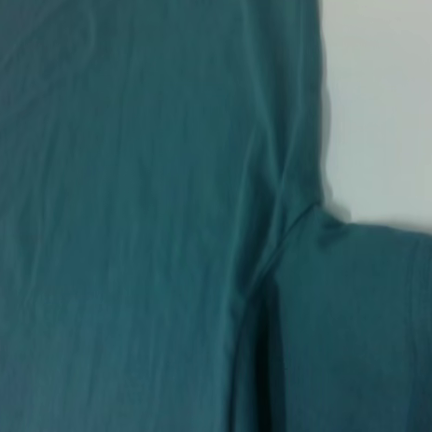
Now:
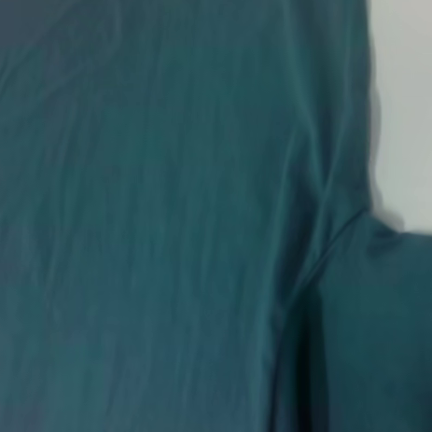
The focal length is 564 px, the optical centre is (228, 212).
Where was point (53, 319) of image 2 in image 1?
[36, 317]
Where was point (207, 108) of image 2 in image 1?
[175, 110]
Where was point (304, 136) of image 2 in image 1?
[262, 135]
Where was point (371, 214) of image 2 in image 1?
[322, 206]
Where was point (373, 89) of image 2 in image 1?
[324, 88]
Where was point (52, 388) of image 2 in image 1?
[36, 382]
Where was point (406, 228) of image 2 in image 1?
[352, 219]
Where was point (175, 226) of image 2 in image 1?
[147, 224]
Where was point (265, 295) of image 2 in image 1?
[227, 286]
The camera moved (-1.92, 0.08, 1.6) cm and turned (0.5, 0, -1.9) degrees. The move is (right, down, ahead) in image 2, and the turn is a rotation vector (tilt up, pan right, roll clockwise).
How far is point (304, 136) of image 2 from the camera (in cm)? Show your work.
Match in image 1: (262, 135)
Lens distortion: small
Without the rotation = (262, 135) rotated by (-0.5, 0, 1.9) degrees = (264, 141)
Disparity in x = 264 - 304 = -40 px
Pixels from centre = 264 - 228 = 36 px
Depth = (focal length * move right - pixels from centre * move ahead) / disparity = (564 * (-1.92) - 36 * 1.6) / (-40) = (-1082.88 - 57.6) / (-40) = -1140.48 / (-40) = 28.5 cm
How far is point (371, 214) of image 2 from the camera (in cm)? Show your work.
Match in image 1: (322, 206)
Lens distortion: small
Without the rotation = (322, 206) rotated by (-0.5, 0, 1.9) degrees = (322, 214)
Disparity in x = 322 - 371 = -49 px
Pixels from centre = 322 - 228 = 94 px
Depth = (focal length * move right - pixels from centre * move ahead) / disparity = (564 * (-1.92) - 94 * 1.6) / (-49) = (-1082.88 - 150.4) / (-49) = -1233.28 / (-49) = 25.2 cm
